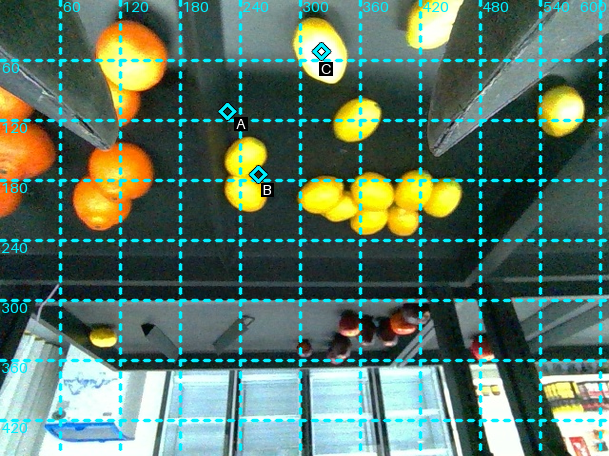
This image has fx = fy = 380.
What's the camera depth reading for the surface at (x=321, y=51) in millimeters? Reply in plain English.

In this image, the depth of the surface at (x=321, y=51) is roughly 454 mm.

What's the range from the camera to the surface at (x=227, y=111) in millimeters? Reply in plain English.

The surface at (x=227, y=111) has a depth from the camera of 585 mm.

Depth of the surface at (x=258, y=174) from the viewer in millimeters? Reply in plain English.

The photo places the surface at (x=258, y=174) at a depth of 715 mm.

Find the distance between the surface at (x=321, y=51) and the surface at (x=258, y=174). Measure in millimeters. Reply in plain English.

The estimated distance from the surface at (x=258, y=174) to the surface at (x=321, y=51) is 304 mm.

